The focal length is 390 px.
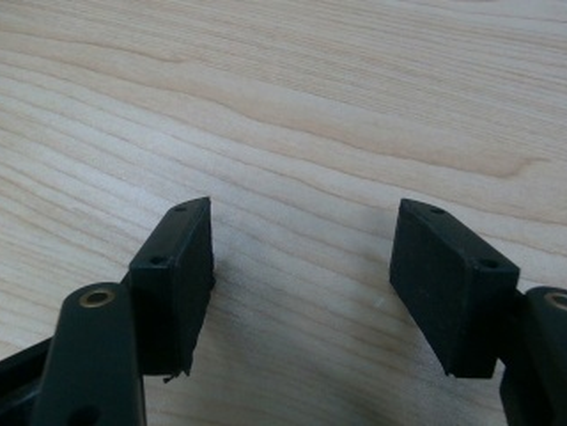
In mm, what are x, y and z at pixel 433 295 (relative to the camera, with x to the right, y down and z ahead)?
(30, 16, 78)

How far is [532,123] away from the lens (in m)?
0.143

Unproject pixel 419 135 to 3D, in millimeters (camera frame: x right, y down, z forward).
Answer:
(48, -27, 139)

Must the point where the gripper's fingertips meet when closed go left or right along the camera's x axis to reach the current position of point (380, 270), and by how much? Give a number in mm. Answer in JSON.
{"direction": "right", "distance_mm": 25}

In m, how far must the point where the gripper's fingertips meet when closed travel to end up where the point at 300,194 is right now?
0.018

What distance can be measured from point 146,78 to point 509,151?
0.137 metres

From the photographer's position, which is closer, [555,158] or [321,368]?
[321,368]

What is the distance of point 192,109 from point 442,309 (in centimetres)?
10.9

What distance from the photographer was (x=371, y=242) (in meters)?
0.118

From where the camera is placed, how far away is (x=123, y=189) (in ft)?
0.408

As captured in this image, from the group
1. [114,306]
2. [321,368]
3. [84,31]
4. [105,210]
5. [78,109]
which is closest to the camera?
[114,306]

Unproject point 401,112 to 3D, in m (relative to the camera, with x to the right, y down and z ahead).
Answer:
(0.043, -0.037, 0.144)

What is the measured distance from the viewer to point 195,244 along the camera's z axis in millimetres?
80

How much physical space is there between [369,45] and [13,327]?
162 millimetres

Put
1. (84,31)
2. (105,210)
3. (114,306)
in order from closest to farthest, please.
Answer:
1. (114,306)
2. (105,210)
3. (84,31)

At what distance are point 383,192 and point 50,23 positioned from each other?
6.32 inches

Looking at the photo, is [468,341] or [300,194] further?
[300,194]

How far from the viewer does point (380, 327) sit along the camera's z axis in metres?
0.106

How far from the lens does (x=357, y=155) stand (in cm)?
13.4

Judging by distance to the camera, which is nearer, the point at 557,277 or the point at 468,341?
the point at 468,341

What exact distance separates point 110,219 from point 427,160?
0.106 m

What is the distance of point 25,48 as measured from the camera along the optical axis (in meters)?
0.156

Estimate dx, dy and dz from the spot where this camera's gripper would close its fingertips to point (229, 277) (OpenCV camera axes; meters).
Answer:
(-0.019, 0.012, -0.002)

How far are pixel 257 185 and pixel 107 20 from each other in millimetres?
111

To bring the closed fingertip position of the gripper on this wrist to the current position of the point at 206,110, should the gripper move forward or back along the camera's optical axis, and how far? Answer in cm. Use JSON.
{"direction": "forward", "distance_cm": 2.9}

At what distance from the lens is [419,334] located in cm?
10.5

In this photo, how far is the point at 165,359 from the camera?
0.071 meters
